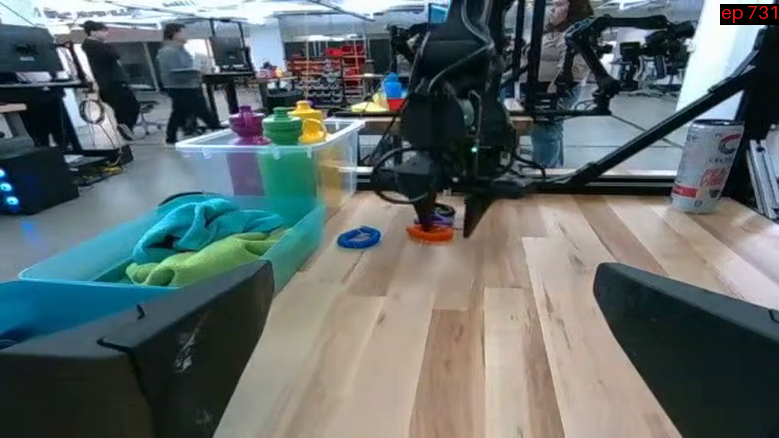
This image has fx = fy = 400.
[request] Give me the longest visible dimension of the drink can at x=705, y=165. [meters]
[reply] 0.149 metres
